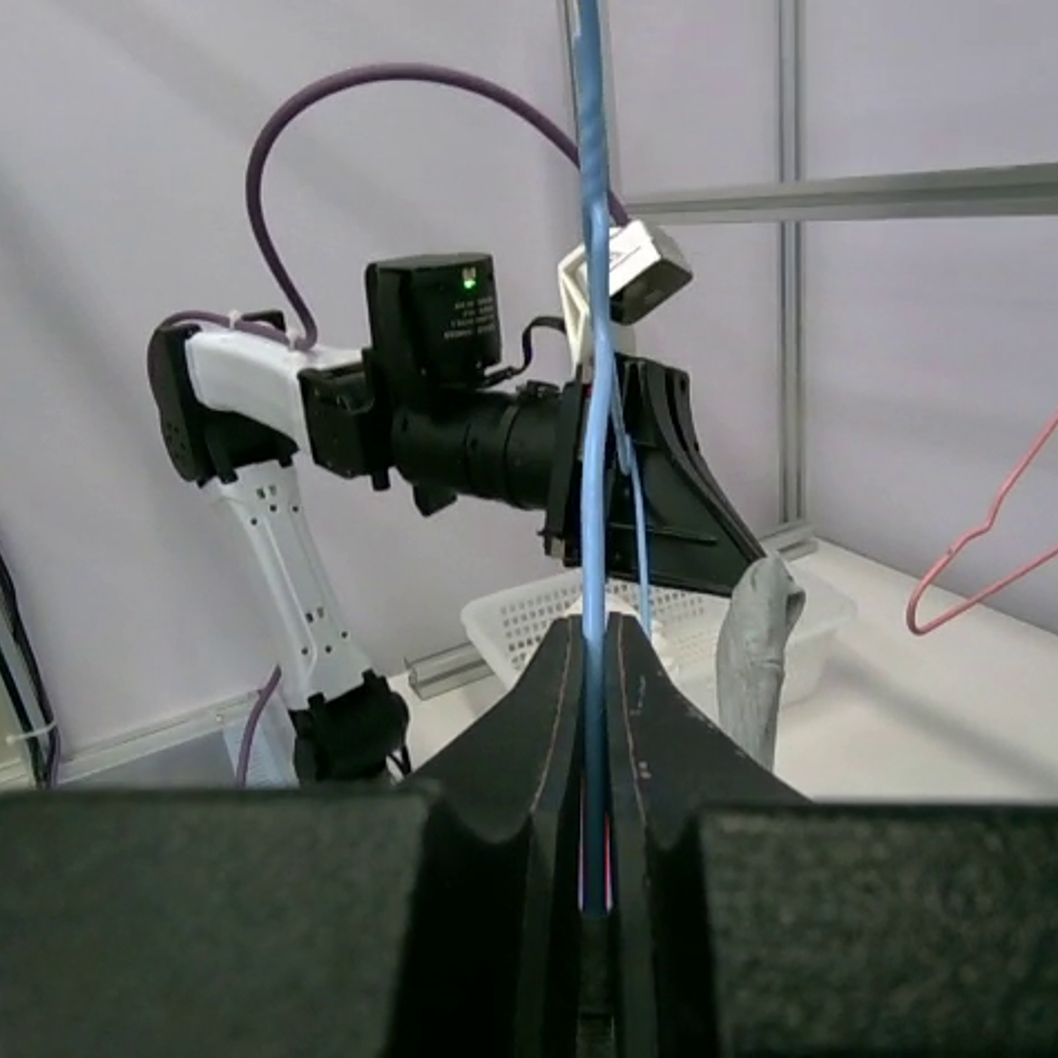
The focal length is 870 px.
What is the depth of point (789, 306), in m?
1.227
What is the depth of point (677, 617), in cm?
104.5
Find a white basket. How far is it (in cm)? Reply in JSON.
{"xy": [507, 621], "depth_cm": 95.4}
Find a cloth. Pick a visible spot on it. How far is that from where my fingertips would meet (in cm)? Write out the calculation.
Where the fingertips would meet: at (594, 636), depth ~ 14.9 cm
Cloth: at (766, 606), depth ~ 36.3 cm
Forward = object depth - fingertip depth = 36.3 - 14.9 = 21.4 cm
Right of the fingertips ~ 7.0 cm
Down from the fingertips ~ 1.3 cm
Total distance = sqrt(forward**2 + right**2 + down**2) = sqrt(21.4**2 + 7.0**2 + 1.3**2) = 22.6 cm
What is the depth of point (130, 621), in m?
0.906
